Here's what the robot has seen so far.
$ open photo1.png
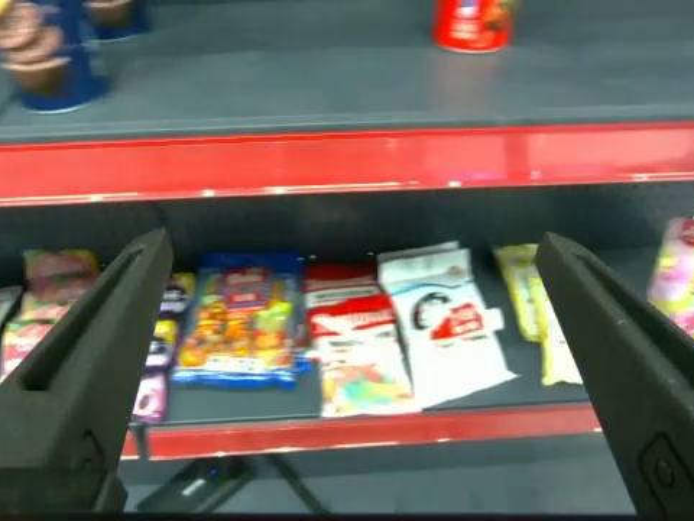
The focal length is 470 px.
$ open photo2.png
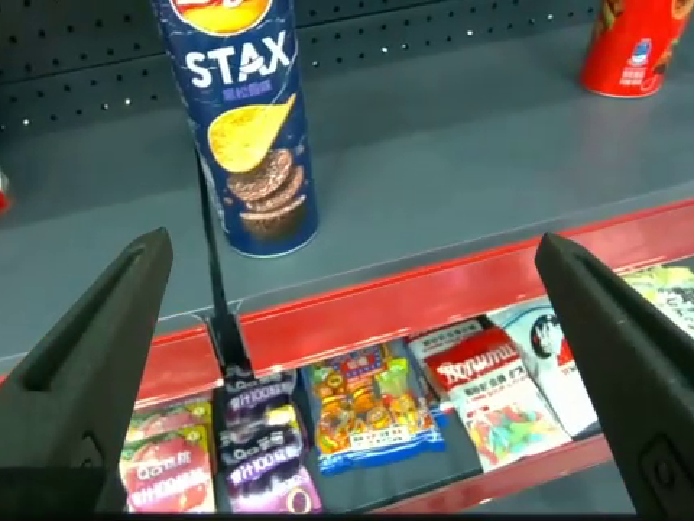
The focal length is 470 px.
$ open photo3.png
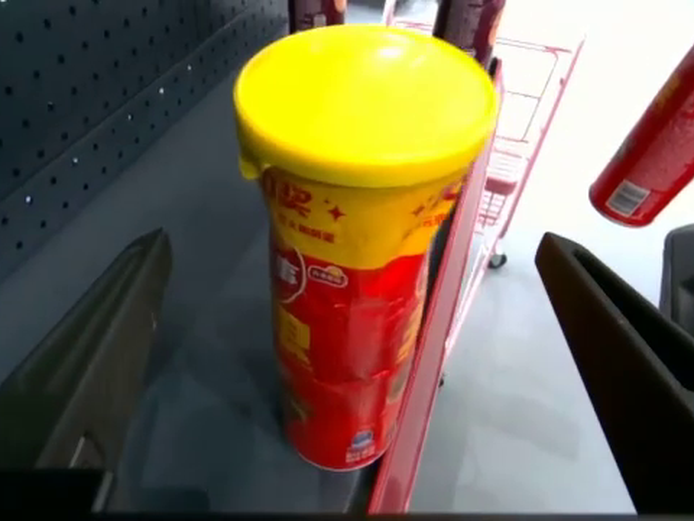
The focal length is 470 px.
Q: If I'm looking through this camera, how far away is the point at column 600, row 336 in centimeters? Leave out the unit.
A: 10.3
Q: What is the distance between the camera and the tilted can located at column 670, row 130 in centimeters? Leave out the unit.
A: 39.9
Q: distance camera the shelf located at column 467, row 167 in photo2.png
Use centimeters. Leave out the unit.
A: 36.4
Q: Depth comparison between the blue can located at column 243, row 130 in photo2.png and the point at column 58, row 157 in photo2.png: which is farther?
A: point at column 58, row 157 in photo2.png
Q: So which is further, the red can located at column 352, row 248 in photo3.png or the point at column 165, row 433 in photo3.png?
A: point at column 165, row 433 in photo3.png
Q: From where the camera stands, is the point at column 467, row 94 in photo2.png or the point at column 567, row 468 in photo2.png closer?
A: point at column 467, row 94 in photo2.png
